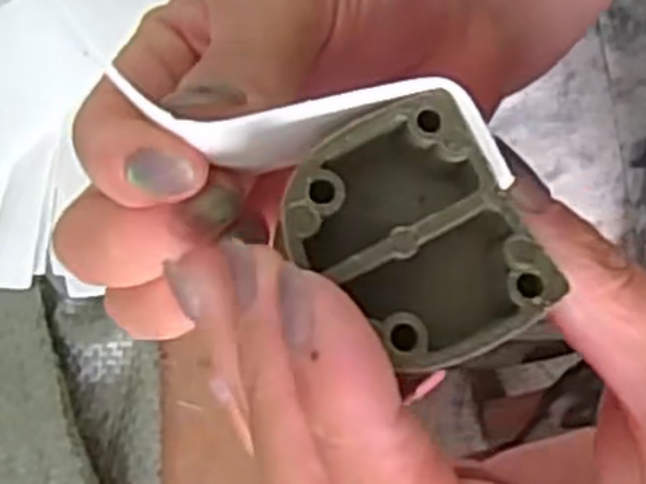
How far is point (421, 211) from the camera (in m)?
0.159
